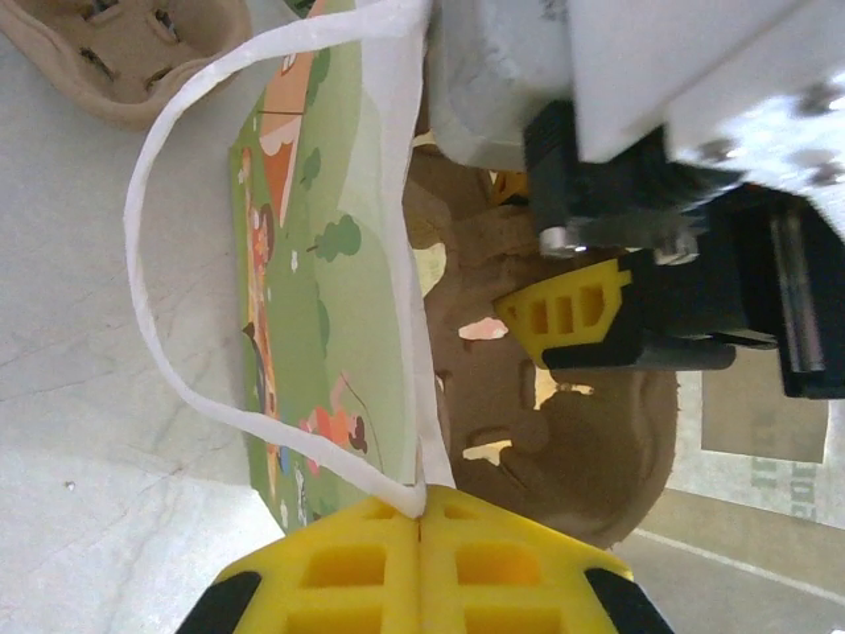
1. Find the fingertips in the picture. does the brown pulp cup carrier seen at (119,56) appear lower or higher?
higher
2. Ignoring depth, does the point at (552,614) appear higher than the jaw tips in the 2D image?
no
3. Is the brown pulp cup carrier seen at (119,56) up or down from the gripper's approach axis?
up
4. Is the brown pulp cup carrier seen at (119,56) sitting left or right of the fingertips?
left
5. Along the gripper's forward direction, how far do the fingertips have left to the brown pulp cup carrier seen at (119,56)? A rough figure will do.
10 inches
